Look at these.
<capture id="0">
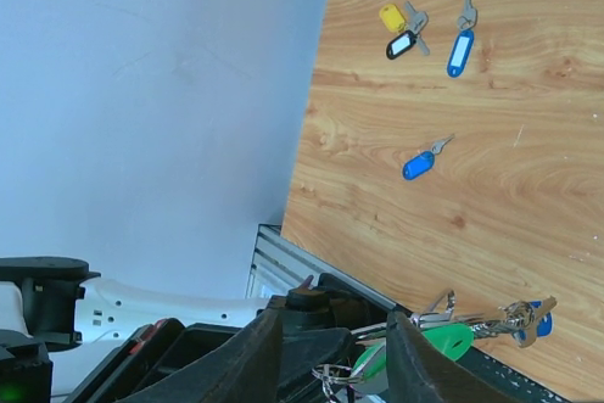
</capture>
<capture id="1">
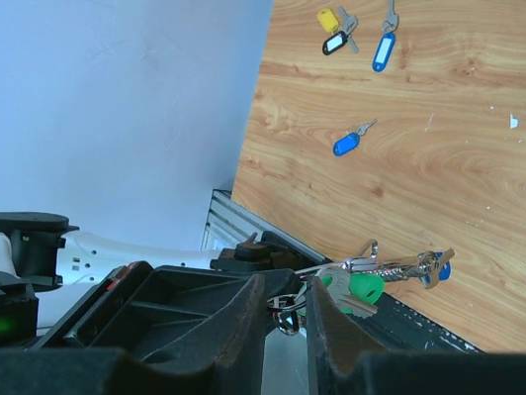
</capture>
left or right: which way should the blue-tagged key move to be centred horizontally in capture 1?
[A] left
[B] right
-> [A] left
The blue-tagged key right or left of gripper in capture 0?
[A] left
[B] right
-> [B] right
